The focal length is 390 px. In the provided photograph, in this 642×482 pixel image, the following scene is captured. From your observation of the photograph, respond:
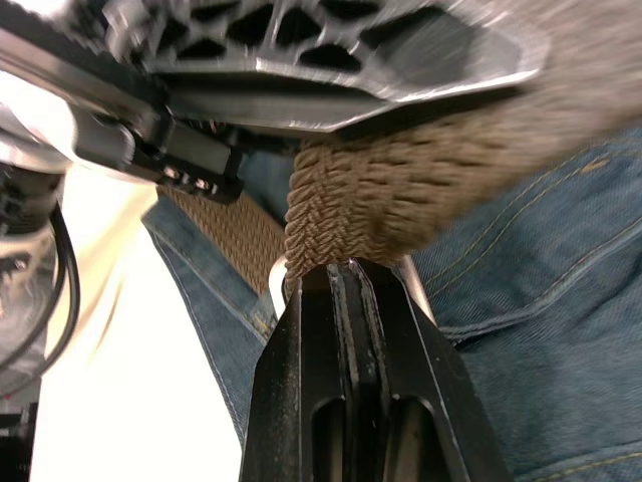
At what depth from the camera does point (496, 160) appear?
2.38 inches

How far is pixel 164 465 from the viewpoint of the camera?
21.3 cm

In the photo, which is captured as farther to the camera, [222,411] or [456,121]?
[222,411]

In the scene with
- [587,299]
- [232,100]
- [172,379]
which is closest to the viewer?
[232,100]

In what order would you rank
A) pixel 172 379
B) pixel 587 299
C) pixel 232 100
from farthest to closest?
pixel 172 379
pixel 587 299
pixel 232 100

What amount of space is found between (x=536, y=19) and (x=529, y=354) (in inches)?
5.84

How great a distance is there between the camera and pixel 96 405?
255 mm

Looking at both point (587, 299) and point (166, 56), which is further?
point (587, 299)

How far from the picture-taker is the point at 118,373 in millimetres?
258

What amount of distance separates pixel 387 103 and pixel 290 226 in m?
0.04

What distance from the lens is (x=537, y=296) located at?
17.3cm

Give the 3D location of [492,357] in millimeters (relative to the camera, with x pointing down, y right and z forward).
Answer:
(52, 74, 169)

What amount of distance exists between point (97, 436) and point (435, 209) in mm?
268

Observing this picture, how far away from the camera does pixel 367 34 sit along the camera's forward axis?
6.4 cm

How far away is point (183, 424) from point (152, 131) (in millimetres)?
182

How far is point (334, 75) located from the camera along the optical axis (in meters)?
0.07

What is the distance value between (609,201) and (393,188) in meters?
0.16

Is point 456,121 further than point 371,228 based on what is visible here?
No

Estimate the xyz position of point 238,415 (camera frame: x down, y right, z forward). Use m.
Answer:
(0.090, -0.042, 0.200)

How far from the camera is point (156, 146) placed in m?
0.10

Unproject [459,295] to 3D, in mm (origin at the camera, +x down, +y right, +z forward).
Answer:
(28, 67, 189)

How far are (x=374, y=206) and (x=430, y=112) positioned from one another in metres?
0.02

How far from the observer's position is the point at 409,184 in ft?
0.24
